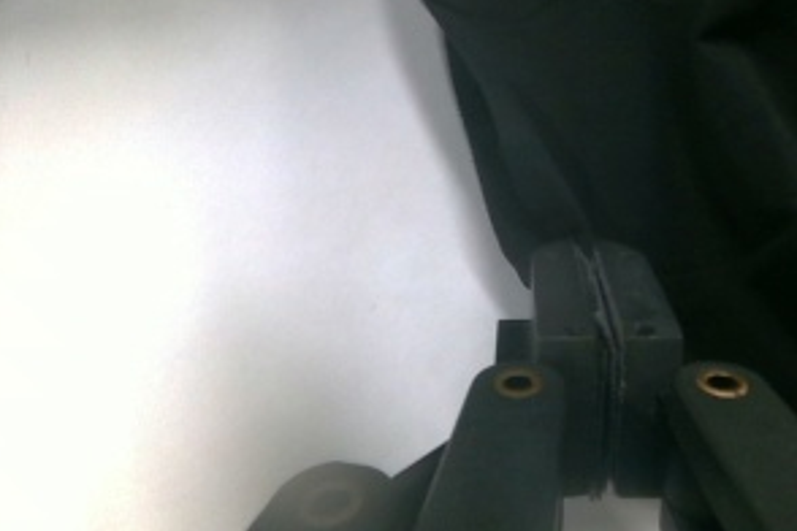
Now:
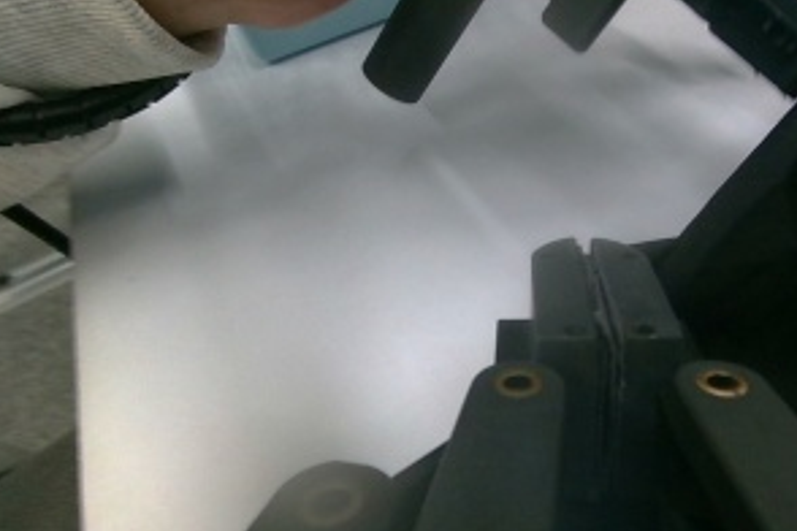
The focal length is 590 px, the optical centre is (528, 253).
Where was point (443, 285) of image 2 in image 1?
[377, 82]
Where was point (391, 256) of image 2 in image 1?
[323, 47]
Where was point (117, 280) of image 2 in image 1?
[12, 56]
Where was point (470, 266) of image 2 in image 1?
[410, 63]
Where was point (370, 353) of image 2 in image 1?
[285, 148]
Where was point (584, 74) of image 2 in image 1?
out of view
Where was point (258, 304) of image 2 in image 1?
[168, 91]
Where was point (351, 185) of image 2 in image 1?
out of view
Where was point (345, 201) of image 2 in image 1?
out of view
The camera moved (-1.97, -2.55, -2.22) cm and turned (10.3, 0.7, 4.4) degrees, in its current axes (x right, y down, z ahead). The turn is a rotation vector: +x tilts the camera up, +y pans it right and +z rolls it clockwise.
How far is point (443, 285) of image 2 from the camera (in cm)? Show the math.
In image 1: (377, 82)
Lens distortion: small
With the camera's turn undone = (377, 82) rotated by (-10.3, -0.7, -4.4) degrees = (366, 204)
Disparity in y = 204 - 285 = -81 px
Pixels from centre = 204 - 253 = -49 px
Depth = (focal length * move down - pixels from centre * move ahead) / disparity = (590 * (-2.55) - (-49) * (-2.22)) / (-81) = (-1504.5 - 108.78) / (-81) = -1613.28 / (-81) = 19.9 cm
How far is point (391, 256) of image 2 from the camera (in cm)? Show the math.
In image 1: (323, 47)
Lens distortion: small
With the camera's turn undone = (323, 47) rotated by (-10.3, -0.7, -4.4) degrees = (313, 175)
Disparity in y = 175 - 256 = -81 px
Pixels from centre = 175 - 253 = -78 px
Depth = (focal length * move down - pixels from centre * move ahead) / disparity = (590 * (-2.55) - (-78) * (-2.22)) / (-81) = (-1504.5 - 173.16) / (-81) = -1677.66 / (-81) = 20.7 cm
